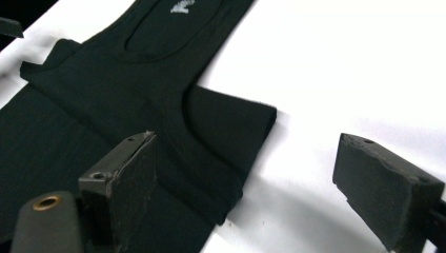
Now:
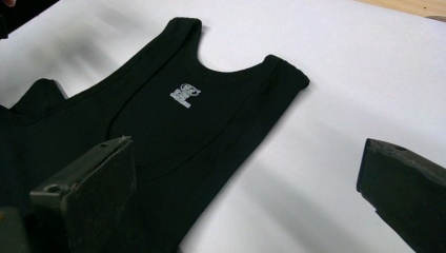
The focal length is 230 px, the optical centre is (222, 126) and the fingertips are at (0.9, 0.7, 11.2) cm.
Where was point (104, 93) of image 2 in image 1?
[116, 28]
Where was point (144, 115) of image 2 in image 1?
[152, 29]
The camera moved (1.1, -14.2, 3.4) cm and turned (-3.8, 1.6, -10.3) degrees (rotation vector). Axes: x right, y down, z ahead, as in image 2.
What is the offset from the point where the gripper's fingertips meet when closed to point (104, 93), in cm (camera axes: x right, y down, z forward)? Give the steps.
In image 1: (116, 28)
Lens distortion: small
Corrected for the turn = (116, 28) rotated by (3.8, -1.6, 10.3) degrees = (126, -11)
Shift in y = -11 − 93 = -104 px
Pixels from centre = -11 − 126 = -137 px
Depth = (focal length × move down − pixels from centre × move ahead) / shift = (230 × (-14.2) − (-137) × 3.4) / (-104) = (-3266 − (-465.8)) / (-104) = -2800.2 / (-104) = 26.9 cm
Right of the camera = (x − centre x) × depth / focal length = (104 − 222) × 26.9 / 230 = -13.8 cm
Down from the camera = (y − centre y) × depth / focal length = (93 − 126) × 26.9 / 230 = -3.9 cm
From the fingertips = (right, down, depth) − fingertips = (-13.8, -3.9, 26.9) − (0.9, 0.7, 11.2) = (-14.7, -4.6, 15.7) cm
Would the fingertips close on that exact spot? no
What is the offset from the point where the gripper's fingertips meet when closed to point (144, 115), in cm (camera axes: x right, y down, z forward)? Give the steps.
In image 1: (152, 29)
Lens distortion: small
Corrected for the turn = (152, 29) rotated by (3.8, -1.6, 10.3) degrees = (163, -2)
Shift in y = -2 − 115 = -117 px
Pixels from centre = -2 − 126 = -128 px
Depth = (focal length × move down − pixels from centre × move ahead) / shift = (230 × (-14.2) − (-128) × 3.4) / (-117) = (-3266 − (-435.2)) / (-117) = -2830.8 / (-117) = 24.2 cm
Right of the camera = (x − centre x) × depth / focal length = (144 − 222) × 24.2 / 230 = -8.2 cm
Down from the camera = (y − centre y) × depth / focal length = (115 − 126) × 24.2 / 230 = -1.2 cm
From the fingertips = (right, down, depth) − fingertips = (-8.2, -1.2, 24.2) − (0.9, 0.7, 11.2) = (-9.1, -1.9, 13.0) cm
Would the fingertips close on that exact spot? no
